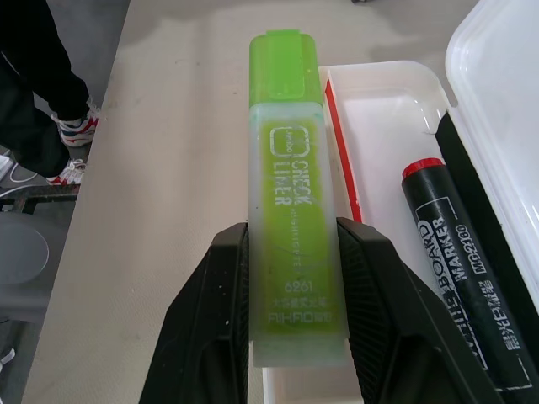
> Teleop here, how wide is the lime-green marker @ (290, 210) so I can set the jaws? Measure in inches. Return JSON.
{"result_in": 0.9}
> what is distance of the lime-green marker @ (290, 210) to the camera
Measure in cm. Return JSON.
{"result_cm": 8.9}
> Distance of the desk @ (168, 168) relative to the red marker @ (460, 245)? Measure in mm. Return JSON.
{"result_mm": 132}
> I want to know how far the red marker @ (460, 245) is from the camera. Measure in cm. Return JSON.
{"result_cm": 11.8}
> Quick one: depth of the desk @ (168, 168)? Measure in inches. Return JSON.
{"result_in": 6.6}
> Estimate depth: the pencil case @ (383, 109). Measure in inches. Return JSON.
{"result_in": 6.5}
